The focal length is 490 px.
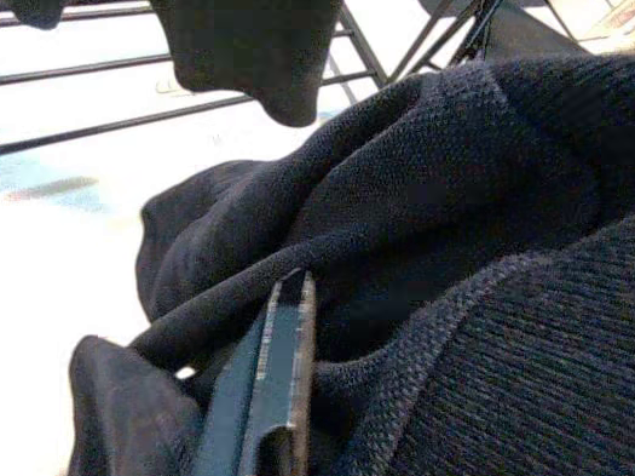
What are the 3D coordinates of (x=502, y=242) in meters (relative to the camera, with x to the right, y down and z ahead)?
(0.033, 0.001, 0.085)

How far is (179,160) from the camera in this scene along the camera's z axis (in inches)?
35.98

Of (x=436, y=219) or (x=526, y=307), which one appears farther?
(x=436, y=219)

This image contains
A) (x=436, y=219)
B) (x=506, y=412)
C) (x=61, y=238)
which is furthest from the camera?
(x=61, y=238)

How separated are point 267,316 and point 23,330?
2.582 feet

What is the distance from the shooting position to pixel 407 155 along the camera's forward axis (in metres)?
0.087

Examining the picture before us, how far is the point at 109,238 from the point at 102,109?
0.248 m

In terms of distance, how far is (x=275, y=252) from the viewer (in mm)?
129

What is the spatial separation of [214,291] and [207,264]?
1.6cm

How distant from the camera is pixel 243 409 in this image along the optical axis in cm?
7.5

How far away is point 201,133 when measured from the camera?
0.950 metres

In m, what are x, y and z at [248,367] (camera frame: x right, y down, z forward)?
(-0.011, 0.021, 0.082)

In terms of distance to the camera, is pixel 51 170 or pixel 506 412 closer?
pixel 506 412

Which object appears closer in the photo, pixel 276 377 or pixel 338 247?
pixel 276 377

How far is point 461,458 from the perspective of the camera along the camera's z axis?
0.063 m

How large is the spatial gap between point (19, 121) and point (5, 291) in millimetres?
292

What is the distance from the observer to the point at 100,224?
2.716 ft

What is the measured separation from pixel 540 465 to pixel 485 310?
2.0 cm

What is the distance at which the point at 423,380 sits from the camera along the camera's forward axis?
2.60 inches

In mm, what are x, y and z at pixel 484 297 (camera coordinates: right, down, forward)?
(23, 8, 67)

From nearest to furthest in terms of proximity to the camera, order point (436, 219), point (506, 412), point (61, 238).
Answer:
1. point (506, 412)
2. point (436, 219)
3. point (61, 238)

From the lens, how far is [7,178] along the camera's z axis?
0.800 m

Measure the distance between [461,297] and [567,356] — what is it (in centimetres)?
1.5
